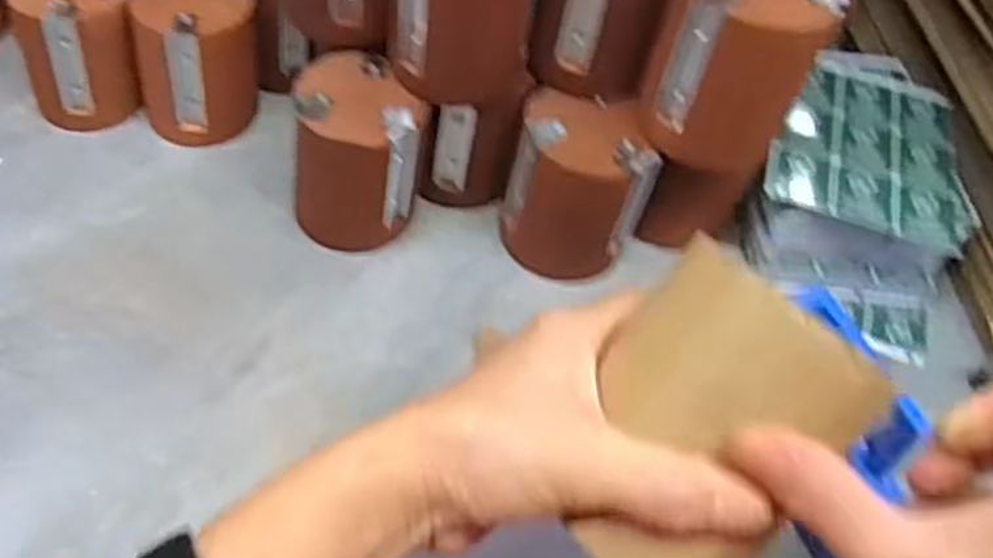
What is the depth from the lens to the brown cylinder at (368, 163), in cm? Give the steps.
Opposite edges: (359, 52), (359, 252)
True span across the line of sight: about 12.3 cm
Apparent span = 252 - 52 = 200 px
Focal length: about 910 px
Depth = focal length * true span / apparent span = 910 * 12.3 / 200 = 56.0 cm
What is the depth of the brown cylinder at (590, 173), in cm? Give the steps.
Opposite edges: (601, 102), (558, 280)
True span across the line of sight: about 11.0 cm
Apparent span = sqrt((601 - 558)^2 + (280 - 102)^2) = 183 px
Depth = focal length * true span / apparent span = 910 * 11.0 / 183 = 54.7 cm
